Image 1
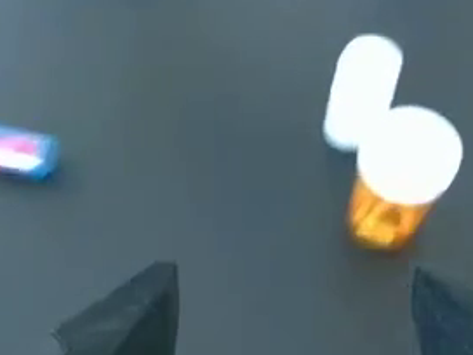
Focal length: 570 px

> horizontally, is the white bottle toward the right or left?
Right
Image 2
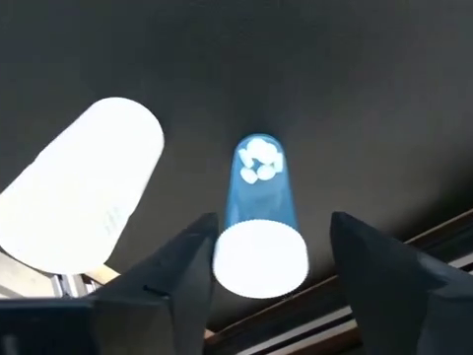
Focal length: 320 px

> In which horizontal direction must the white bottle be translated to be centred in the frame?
Right
